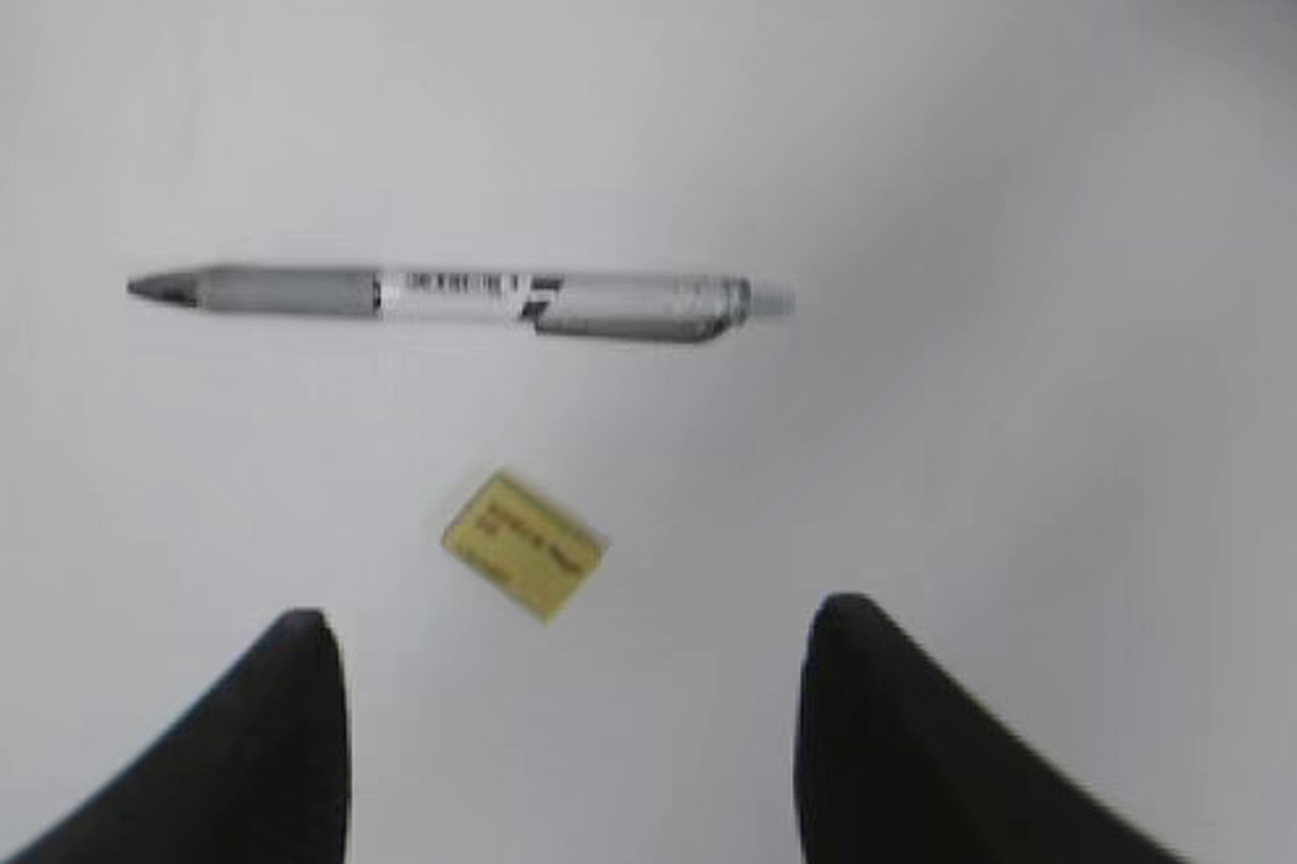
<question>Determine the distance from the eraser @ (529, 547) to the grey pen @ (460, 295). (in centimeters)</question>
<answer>~6 centimeters</answer>
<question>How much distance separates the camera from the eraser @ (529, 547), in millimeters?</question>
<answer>~298 millimeters</answer>
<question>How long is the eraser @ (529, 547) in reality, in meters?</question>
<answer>~0.03 meters</answer>
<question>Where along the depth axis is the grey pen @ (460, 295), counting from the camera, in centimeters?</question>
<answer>~28 centimeters</answer>
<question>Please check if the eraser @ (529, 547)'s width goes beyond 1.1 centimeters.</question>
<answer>yes</answer>
